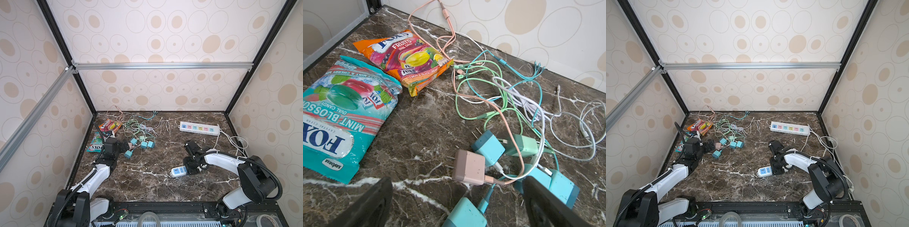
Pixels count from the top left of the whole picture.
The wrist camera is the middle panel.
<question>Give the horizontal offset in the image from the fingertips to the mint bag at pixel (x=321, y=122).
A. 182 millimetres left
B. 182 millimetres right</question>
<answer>A</answer>
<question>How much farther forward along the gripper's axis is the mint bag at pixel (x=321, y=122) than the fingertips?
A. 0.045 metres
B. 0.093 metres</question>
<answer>B</answer>
